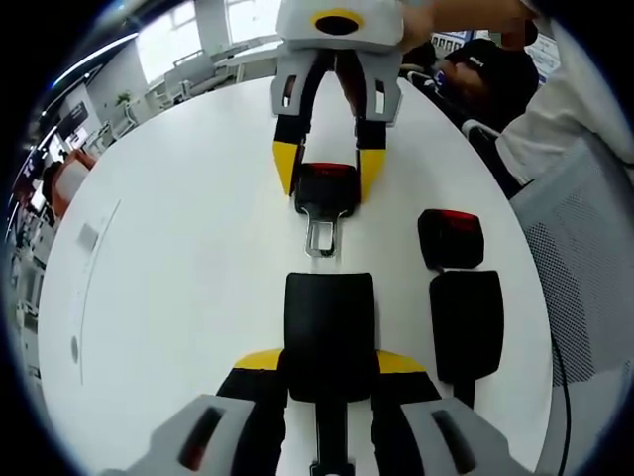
Q1. Depth of the point at (217, 354) from the viewer?
A1. 0.118 meters

Q2. the depth at the point at (170, 219)?
A2. 0.174 meters

Q3. Not the pixel distance, the real one: how far is the point at (170, 219) from the point at (408, 196)?
A3. 0.242 meters

Q4. Report the depth value at the point at (408, 196).
A4. 0.183 meters

Q5. Distance from camera: which is greater, the point at (459, 207) or the point at (292, 349)?
A5. The point at (459, 207)

